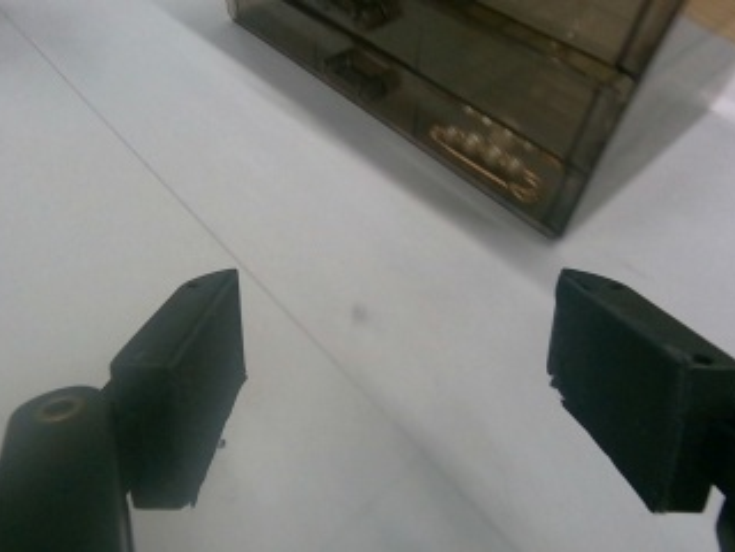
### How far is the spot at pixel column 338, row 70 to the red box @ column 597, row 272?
I can't answer that: there isn't a red box in the photo.

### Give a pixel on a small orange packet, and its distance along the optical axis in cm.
The camera can't see the small orange packet from here.

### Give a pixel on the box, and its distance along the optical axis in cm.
column 465, row 93, 19.1 centimetres

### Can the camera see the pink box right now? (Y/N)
N.

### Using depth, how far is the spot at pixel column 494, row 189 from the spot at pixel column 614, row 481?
11.5 centimetres.

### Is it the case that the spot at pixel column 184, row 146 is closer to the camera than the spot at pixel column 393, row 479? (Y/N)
N.

